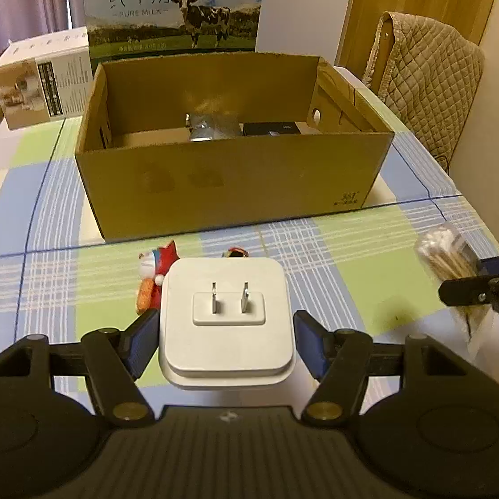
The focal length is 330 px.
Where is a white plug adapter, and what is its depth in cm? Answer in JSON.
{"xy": [226, 314], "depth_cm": 13.7}
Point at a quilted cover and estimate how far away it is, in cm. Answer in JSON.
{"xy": [433, 68], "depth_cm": 69.2}
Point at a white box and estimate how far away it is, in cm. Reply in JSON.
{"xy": [40, 76], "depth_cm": 44.5}
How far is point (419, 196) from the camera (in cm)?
46.1
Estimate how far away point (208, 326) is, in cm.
13.6
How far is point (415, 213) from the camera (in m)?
0.437
